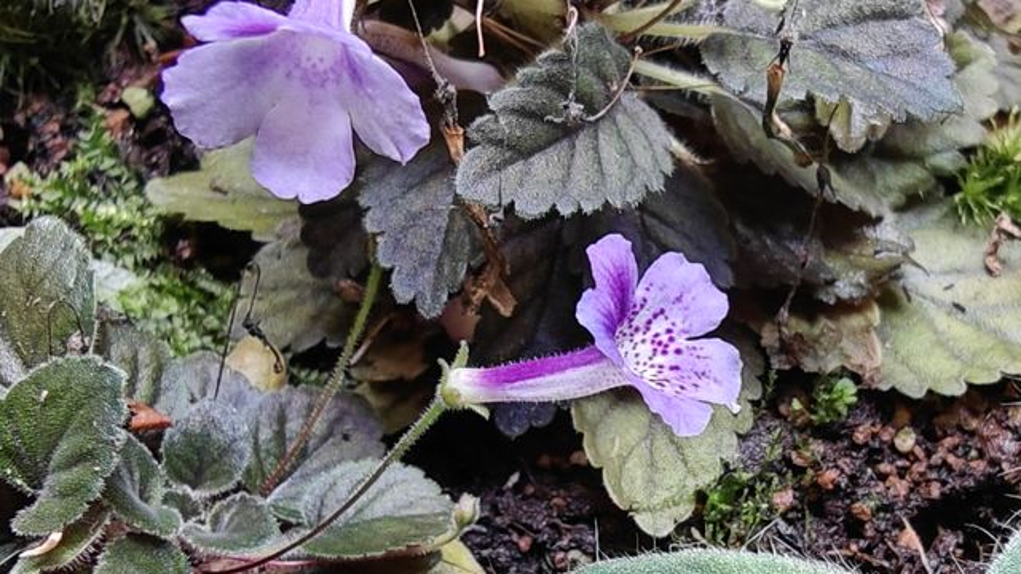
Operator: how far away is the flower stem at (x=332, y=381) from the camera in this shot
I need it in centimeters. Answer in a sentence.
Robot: Seen from the camera, the flower stem at (x=332, y=381) lies at a depth of 24.9 centimetres.
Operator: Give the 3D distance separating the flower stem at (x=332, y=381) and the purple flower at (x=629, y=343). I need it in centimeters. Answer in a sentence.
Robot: The distance of the flower stem at (x=332, y=381) from the purple flower at (x=629, y=343) is about 4.8 centimetres.
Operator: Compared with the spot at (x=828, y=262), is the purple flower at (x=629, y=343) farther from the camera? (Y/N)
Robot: N.
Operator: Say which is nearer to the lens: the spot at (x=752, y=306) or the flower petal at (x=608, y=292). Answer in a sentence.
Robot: Out of the spot at (x=752, y=306) and the flower petal at (x=608, y=292), closest to the camera is the flower petal at (x=608, y=292).
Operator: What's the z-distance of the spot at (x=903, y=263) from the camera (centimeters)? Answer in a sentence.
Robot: In camera coordinates, the spot at (x=903, y=263) has a depth of 27.6 centimetres.
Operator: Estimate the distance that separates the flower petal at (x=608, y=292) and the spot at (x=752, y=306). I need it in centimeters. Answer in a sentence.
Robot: The distance from the flower petal at (x=608, y=292) to the spot at (x=752, y=306) is 6.4 centimetres.
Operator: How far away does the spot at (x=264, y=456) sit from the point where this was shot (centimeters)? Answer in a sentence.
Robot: In camera coordinates, the spot at (x=264, y=456) has a depth of 25.0 centimetres.
